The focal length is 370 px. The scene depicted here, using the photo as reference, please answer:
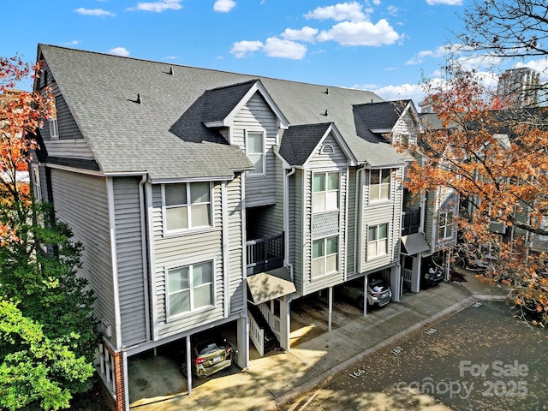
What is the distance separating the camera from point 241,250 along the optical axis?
14.2m

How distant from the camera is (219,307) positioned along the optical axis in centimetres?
1367

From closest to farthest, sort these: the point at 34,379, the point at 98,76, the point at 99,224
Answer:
the point at 34,379
the point at 99,224
the point at 98,76

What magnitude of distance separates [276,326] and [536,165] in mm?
12215

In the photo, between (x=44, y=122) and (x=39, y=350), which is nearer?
(x=39, y=350)

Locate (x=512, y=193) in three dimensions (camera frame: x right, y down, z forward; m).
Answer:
(7.49, -0.36, 11.48)

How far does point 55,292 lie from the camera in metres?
11.9

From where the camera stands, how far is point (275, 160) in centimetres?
1612

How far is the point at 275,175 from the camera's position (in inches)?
639

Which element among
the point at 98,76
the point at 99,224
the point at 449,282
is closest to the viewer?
the point at 99,224

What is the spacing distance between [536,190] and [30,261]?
678 inches

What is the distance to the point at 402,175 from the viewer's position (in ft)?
67.5

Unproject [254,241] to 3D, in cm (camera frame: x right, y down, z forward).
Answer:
(-80, 152, 1527)

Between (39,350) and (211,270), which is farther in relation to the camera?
(211,270)

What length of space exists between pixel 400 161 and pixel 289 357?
11.8m

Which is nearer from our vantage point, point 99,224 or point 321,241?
point 99,224

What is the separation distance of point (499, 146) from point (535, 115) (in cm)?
400

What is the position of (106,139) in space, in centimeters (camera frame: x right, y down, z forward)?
(-542, -212, 1184)

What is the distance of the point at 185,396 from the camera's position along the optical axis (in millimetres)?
13414

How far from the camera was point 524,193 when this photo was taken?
1173cm

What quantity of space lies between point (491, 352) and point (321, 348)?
7653 mm

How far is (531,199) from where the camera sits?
11617mm

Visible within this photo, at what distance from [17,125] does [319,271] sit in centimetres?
1332
